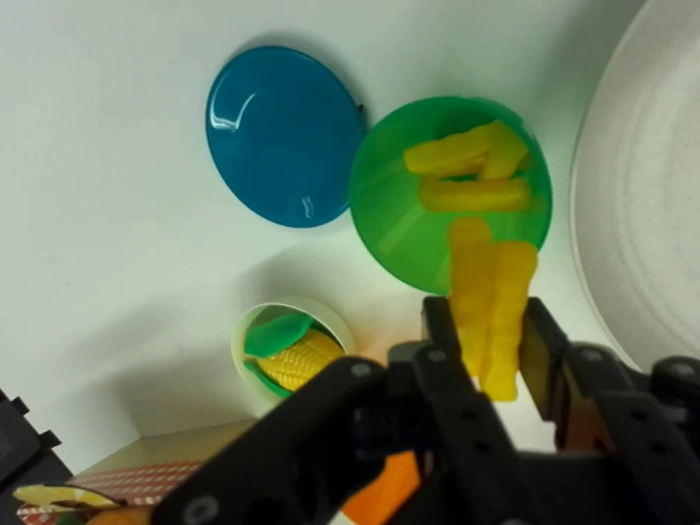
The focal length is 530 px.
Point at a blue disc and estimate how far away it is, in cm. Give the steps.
Pixel: (284, 139)
Edges: (261, 216), (302, 52)
Span in pixels = sqrt((302 - 261)^2 + (216 - 52)^2) = 169 px
Real span ≈ 9.4 cm
Distance = focal length * real span / span in pixels = 530 * 9.4 / 169 = 29.5 cm
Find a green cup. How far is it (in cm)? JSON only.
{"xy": [386, 197], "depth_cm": 22.4}
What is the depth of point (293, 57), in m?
0.260
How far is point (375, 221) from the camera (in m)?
0.218
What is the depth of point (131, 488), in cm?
33.7
